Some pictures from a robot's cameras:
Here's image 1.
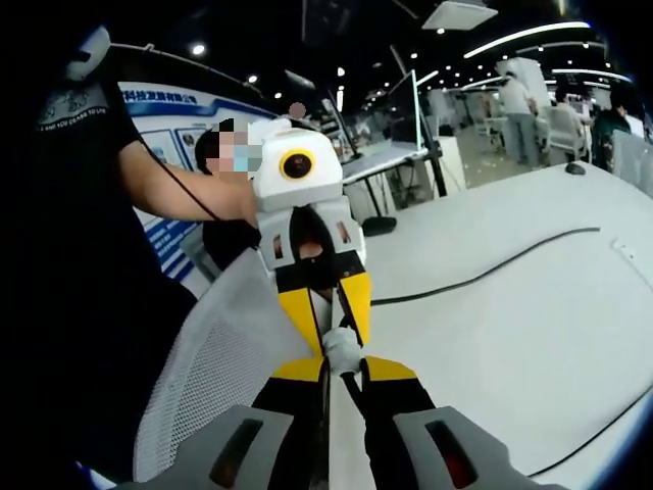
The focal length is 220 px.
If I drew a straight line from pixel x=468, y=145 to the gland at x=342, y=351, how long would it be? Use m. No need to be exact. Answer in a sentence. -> The distance of pixel x=468, y=145 from the gland at x=342, y=351 is about 4.93 meters.
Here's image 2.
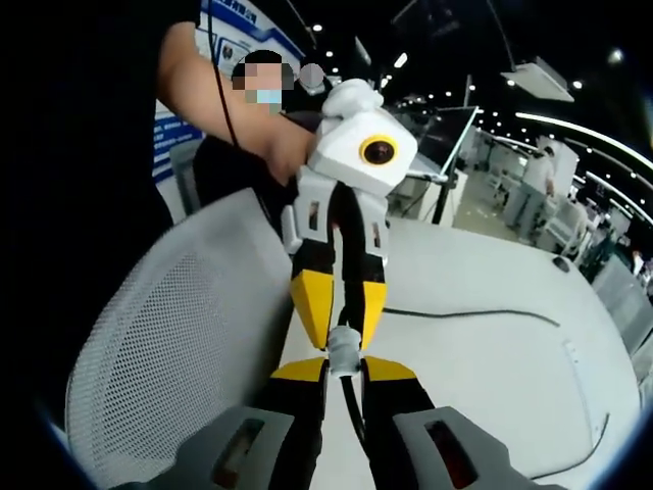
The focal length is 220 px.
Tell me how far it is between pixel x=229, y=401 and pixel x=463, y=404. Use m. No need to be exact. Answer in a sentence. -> Measured in 3D, the distance from pixel x=229, y=401 to pixel x=463, y=404 is 0.28 meters.
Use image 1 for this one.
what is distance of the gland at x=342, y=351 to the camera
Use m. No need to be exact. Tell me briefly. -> The camera depth at the gland at x=342, y=351 is 0.11 meters.
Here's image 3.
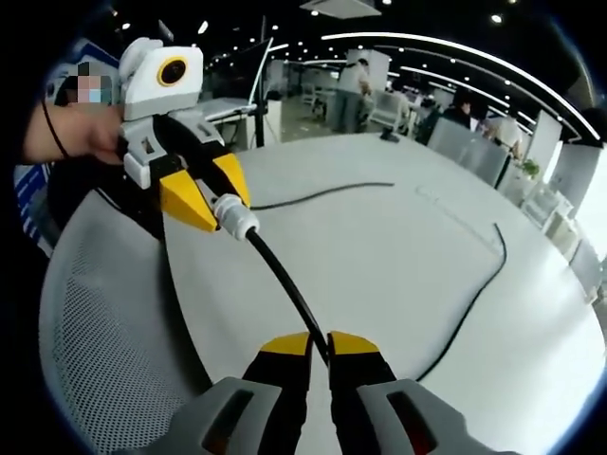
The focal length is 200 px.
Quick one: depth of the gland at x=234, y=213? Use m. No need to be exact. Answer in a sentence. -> The gland at x=234, y=213 has a depth from the camera of 0.11 meters.
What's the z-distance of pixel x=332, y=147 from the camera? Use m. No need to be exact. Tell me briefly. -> In camera coordinates, pixel x=332, y=147 has a depth of 0.66 meters.
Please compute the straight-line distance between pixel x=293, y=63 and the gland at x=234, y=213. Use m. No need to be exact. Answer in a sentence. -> As the crow flies, pixel x=293, y=63 to the gland at x=234, y=213 is 5.72 meters.
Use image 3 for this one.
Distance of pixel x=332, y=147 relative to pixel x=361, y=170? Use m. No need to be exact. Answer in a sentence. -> Measured point to point, pixel x=361, y=170 and pixel x=332, y=147 are 0.19 meters apart.
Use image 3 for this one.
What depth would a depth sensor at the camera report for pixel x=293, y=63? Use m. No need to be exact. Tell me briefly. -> Looking through the camera, pixel x=293, y=63 is about 3.74 meters away.
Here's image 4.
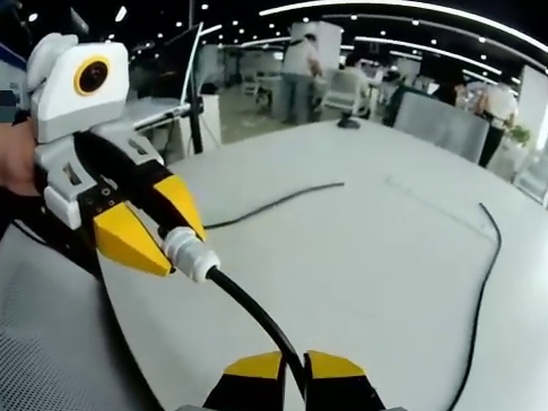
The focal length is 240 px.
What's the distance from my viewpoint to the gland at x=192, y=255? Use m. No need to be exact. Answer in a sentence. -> The gland at x=192, y=255 appears at a camera distance of 0.12 meters.
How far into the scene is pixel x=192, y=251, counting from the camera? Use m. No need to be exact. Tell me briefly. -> The range from the camera to pixel x=192, y=251 is 0.12 meters.
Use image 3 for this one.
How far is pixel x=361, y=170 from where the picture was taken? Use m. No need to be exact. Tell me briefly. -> Measured from the camera, pixel x=361, y=170 is 0.54 meters away.
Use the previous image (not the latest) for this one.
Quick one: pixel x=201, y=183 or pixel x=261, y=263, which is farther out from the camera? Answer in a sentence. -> When pixel x=261, y=263 and pixel x=201, y=183 are compared by camera distance, the farther is pixel x=201, y=183.
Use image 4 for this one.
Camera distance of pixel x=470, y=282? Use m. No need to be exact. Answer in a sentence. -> From where the picture was taken, pixel x=470, y=282 is about 0.26 meters away.
